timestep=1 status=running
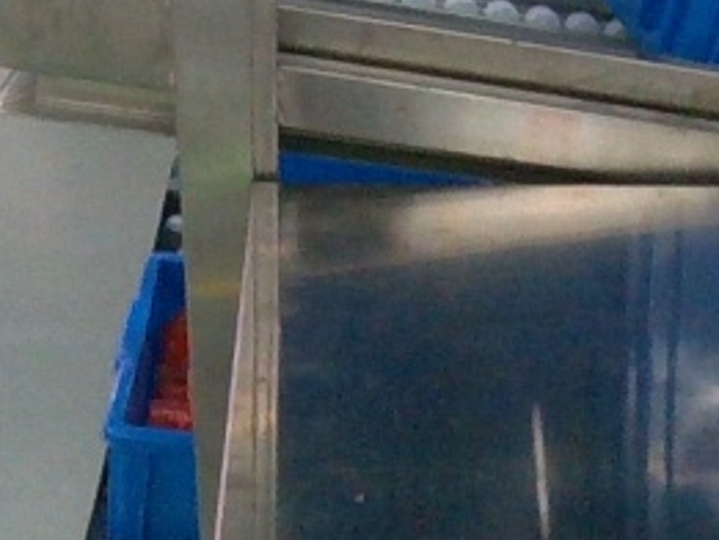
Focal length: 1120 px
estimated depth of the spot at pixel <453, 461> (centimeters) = 46.1
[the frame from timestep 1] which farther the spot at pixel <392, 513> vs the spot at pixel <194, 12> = spot at pixel <194, 12>
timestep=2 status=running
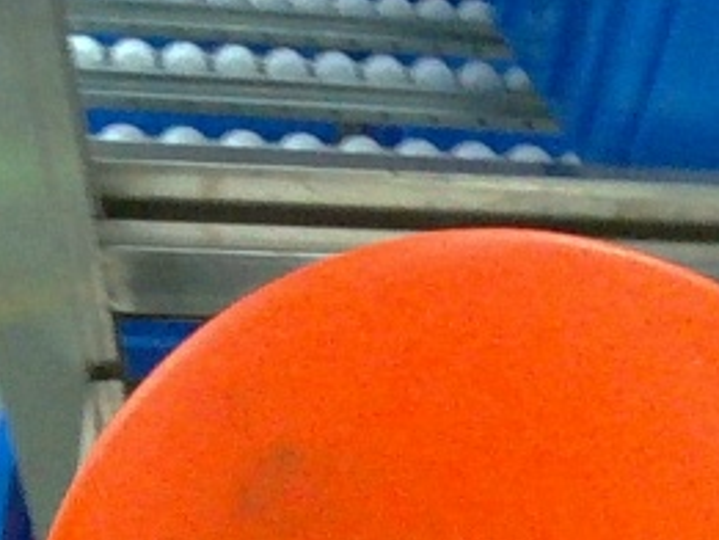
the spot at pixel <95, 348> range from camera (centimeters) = 57.8
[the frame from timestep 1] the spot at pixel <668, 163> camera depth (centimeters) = 77.0
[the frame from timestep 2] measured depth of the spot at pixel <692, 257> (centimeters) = 63.3
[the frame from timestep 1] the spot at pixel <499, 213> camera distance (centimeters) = 70.2
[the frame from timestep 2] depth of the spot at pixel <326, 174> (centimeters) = 60.7
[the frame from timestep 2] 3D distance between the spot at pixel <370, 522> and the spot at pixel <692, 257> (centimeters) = 59.4
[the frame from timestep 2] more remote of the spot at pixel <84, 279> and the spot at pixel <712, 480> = spot at pixel <84, 279>
